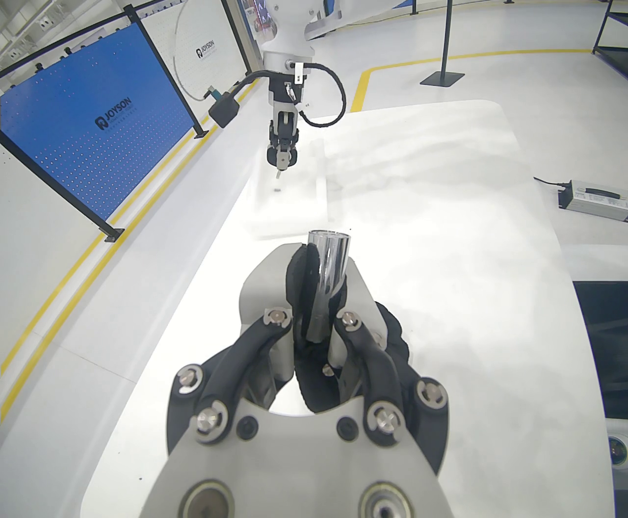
Input: Compared with the chrome cylinder at pixel (328,257), is the spot at pixel (288,400) closer to the camera?
A: Yes B: No
Output: B
Input: What's the distance to the spot at pixel (319,43) from the camera position?
A: 376.6 centimeters B: 697.2 centimeters
Output: A
Input: Tell me the distance from the camera to the spot at pixel (455,210).
A: 9.9 centimeters B: 15.7 centimeters C: 39.4 centimeters D: 24.8 centimeters
Output: C
